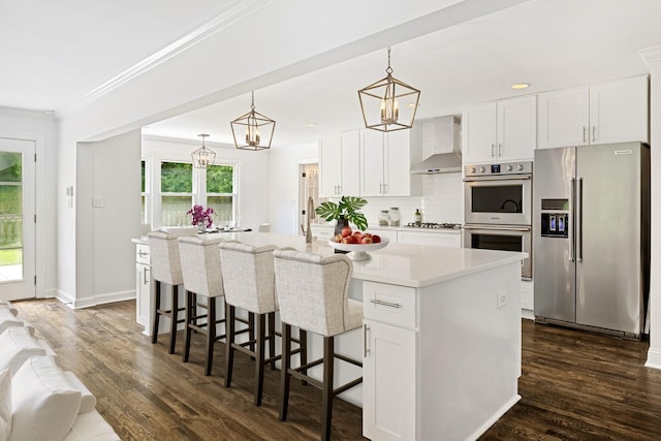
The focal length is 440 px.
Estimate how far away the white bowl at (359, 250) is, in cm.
277.9
